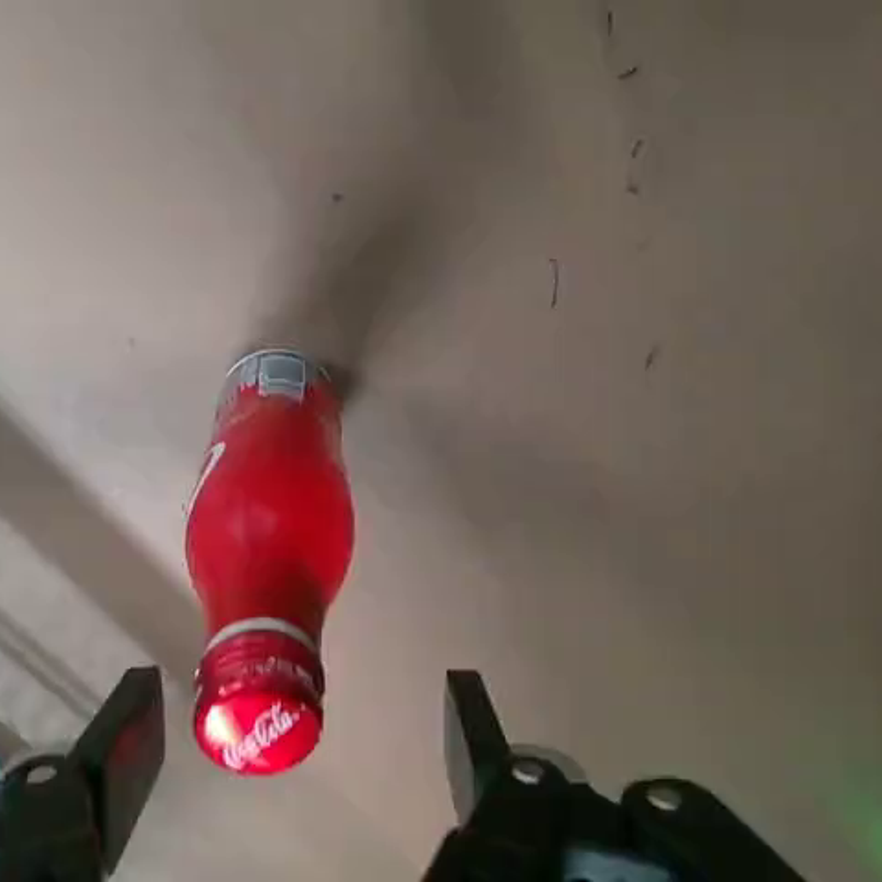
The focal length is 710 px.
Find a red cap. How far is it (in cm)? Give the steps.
Location: (258, 728)
Endpoints: (258, 631), (258, 774)
Size in the image = 774 − 631 = 143 px
Actual size ≈ 3.0 cm
Distance = focal length × actual size ÷ size in the image = 710 × 3.0 ÷ 143 = 14.9 cm
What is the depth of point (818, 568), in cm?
37.6
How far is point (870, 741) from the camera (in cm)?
43.6
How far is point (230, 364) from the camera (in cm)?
30.8
